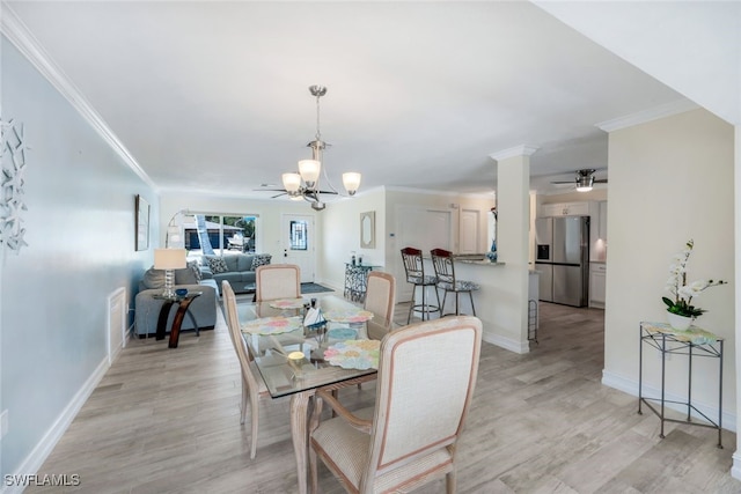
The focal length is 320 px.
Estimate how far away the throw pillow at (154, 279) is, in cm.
434.4
